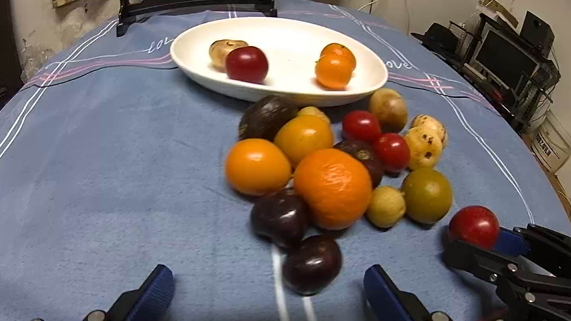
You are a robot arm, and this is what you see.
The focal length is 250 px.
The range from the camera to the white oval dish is 18 centimetres.
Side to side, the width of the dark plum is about 3 centimetres.
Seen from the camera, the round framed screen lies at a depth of 42 centimetres.
